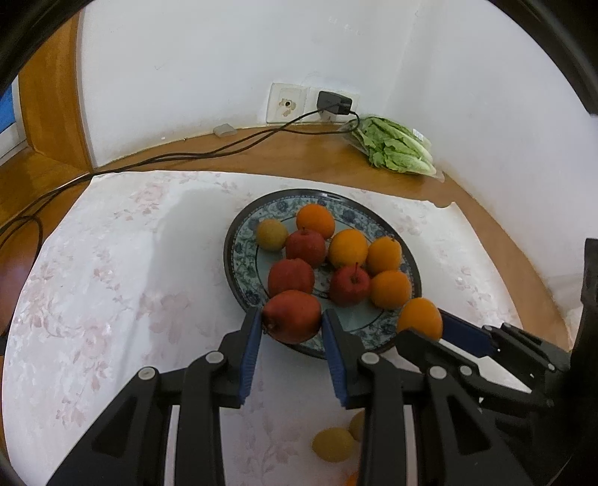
how wide would u say the small yellow fruit at (271, 233) is
(Unit: millimetres) Answer: 24 millimetres.
For the charger and the red apple at (350, 282), which is farther from the camera? Answer: The charger.
Is the red apple at (350, 282)'s width bigger than 70 millimetres? Answer: No.
